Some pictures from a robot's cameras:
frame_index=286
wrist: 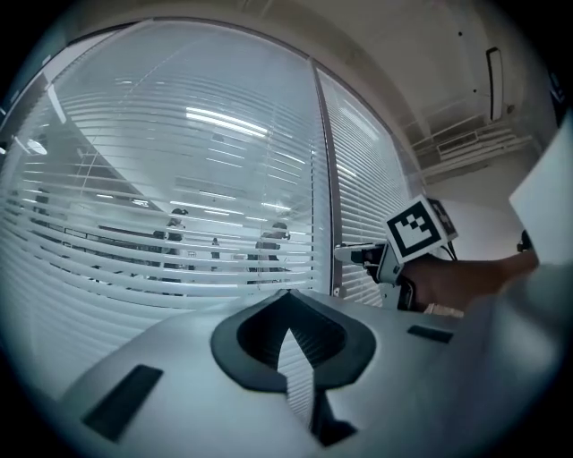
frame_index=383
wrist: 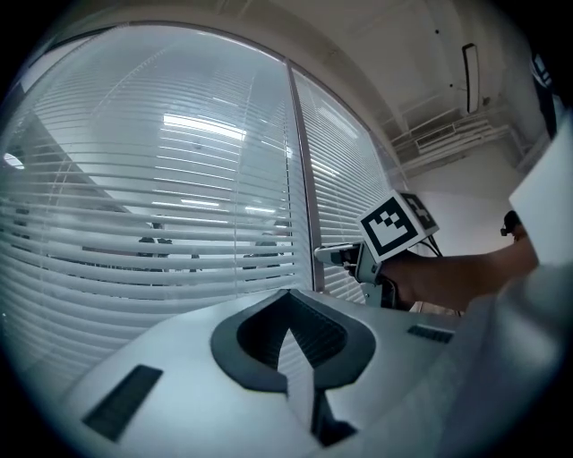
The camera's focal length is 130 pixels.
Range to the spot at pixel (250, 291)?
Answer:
About 8.4 inches
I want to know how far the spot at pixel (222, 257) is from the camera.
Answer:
About 7.9 inches
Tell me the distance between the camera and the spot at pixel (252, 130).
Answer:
About 10.8 inches
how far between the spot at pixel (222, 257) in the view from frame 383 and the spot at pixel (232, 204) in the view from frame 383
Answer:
About 3.6 inches
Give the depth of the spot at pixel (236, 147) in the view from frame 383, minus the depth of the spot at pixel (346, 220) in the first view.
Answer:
-3.8 inches
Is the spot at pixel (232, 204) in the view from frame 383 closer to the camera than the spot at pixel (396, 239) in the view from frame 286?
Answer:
No
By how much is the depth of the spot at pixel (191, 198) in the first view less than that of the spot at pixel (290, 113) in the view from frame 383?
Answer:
7.1 inches
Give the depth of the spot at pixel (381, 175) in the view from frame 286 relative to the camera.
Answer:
About 21.7 inches
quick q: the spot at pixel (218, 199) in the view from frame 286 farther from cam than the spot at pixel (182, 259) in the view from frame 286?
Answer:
Yes
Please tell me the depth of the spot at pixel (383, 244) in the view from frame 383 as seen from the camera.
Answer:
About 5.4 inches
